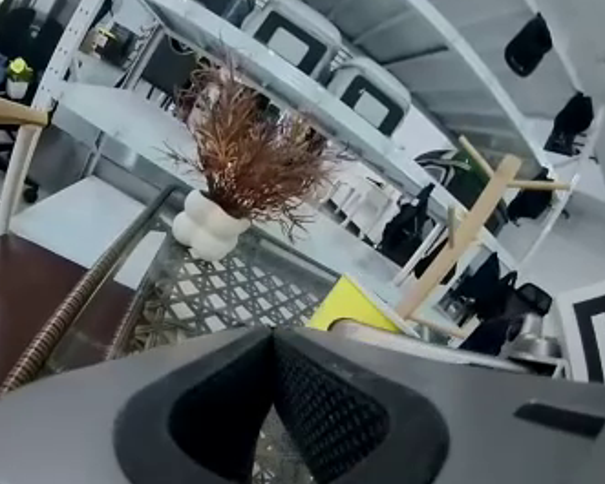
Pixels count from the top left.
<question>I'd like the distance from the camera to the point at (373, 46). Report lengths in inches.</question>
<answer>41.5 in</answer>
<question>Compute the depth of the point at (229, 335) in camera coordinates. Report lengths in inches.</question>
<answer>4.1 in</answer>
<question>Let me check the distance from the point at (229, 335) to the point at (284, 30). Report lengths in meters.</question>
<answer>0.914 m</answer>
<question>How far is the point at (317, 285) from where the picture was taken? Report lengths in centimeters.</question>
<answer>60.7 cm</answer>
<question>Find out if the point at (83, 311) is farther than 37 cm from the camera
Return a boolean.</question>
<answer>false</answer>
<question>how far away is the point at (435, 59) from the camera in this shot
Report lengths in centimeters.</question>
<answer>84.3 cm</answer>
